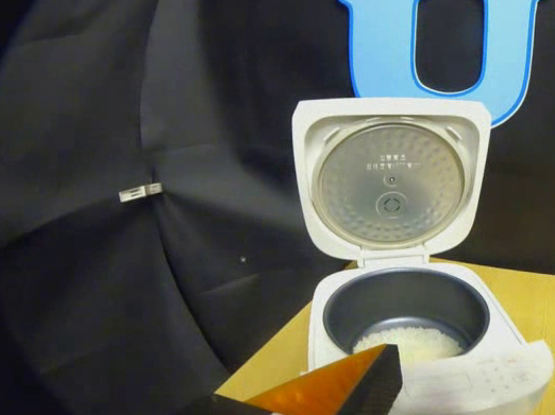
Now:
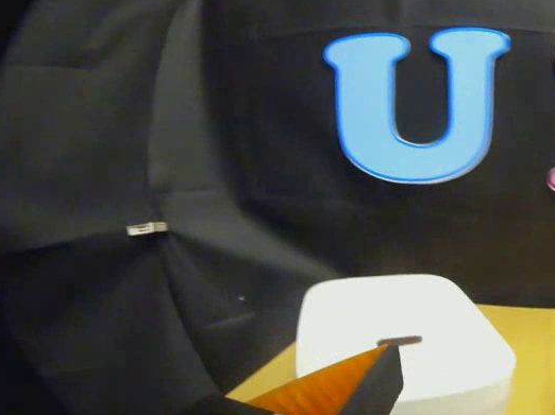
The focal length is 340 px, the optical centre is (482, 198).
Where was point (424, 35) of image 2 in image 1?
out of view
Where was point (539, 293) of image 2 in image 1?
out of view
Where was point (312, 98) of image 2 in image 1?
[320, 42]
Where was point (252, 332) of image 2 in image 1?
[253, 295]
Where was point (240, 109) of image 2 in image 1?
[241, 56]
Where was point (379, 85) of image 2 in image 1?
[399, 25]
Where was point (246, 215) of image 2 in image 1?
[247, 171]
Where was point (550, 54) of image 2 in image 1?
out of view
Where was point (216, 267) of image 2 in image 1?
[216, 229]
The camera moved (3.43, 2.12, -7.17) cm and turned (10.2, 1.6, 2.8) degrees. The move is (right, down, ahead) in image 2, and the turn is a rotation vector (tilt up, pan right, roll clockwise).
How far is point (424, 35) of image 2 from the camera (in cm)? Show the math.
Same point in image 1: out of view, so can't triangulate
Depth: about 51.9 cm
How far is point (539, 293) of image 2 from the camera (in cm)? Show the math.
Same point in image 1: out of view, so can't triangulate
Depth: about 71.0 cm
